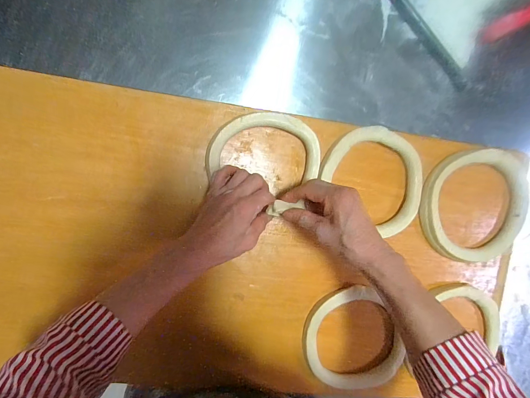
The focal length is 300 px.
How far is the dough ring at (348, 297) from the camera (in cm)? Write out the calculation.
Endpoints: (355, 284), (355, 390)
Physical size ≈ 15.5 cm
Apparent size = 390 − 284 = 106 px
Distance from the camera = focal length × physical size ÷ apparent size = 300 × 15.5 ÷ 106 = 43.9 cm
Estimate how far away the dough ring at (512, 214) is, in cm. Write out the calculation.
Endpoints: (473, 149), (473, 262)
Physical size ≈ 16.6 cm
Apparent size = 262 − 149 = 113 px
Distance from the camera = focal length × physical size ÷ apparent size = 300 × 16.6 ÷ 113 = 44.1 cm
